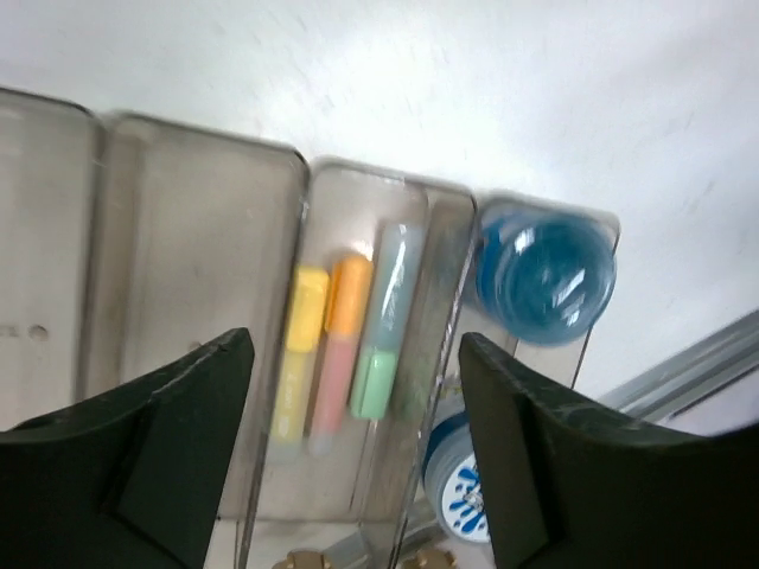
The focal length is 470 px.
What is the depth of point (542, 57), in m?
0.270
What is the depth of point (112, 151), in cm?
23.3
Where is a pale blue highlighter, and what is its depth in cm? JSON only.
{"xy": [401, 242], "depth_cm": 27.6}
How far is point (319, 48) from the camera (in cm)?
24.3
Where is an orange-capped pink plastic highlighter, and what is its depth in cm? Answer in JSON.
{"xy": [351, 273], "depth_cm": 25.6}
